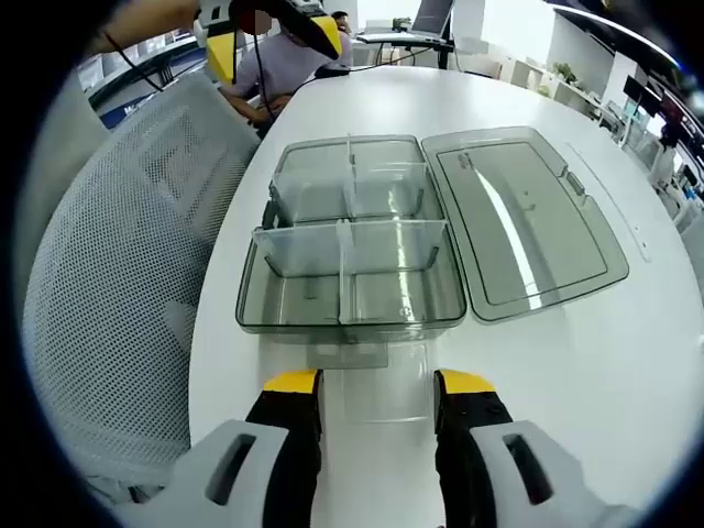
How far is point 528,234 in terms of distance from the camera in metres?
0.12

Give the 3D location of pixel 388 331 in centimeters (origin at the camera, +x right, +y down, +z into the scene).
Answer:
(0.8, 2.8, 10.1)

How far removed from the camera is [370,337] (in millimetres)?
103

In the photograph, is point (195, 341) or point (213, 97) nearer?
point (195, 341)

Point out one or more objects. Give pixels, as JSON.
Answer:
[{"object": "white table", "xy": [615, 363]}, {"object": "white mesh chair", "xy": [110, 276]}, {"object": "clear plastic compartment box", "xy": [352, 304]}]

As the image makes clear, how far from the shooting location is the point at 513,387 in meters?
0.12

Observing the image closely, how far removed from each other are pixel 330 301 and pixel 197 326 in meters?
0.12

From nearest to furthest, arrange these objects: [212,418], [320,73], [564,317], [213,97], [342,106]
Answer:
[212,418], [564,317], [213,97], [342,106], [320,73]

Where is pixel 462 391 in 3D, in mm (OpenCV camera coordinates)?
(38, 50, 80)

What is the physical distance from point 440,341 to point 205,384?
0.572 feet

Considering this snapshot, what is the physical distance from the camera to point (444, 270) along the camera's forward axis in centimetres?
12.6

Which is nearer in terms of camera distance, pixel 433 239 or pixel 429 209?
pixel 433 239

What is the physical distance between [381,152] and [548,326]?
0.668 feet

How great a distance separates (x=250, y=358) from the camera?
0.451 ft

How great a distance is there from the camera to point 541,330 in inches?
5.42

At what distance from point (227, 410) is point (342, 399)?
0.09 meters

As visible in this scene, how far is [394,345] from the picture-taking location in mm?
141

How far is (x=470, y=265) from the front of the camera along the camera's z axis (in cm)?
12.7
